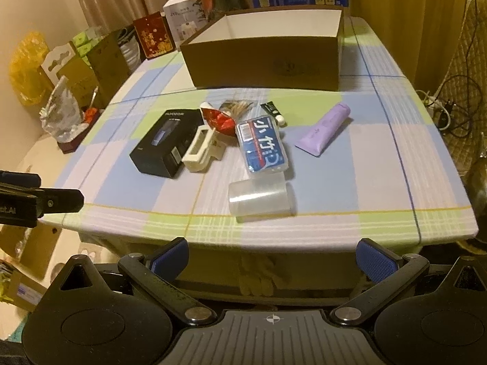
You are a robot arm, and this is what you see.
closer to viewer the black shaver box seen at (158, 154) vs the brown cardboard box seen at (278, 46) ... black shaver box
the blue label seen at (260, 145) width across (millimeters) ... 50
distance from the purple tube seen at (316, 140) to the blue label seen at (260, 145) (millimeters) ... 89
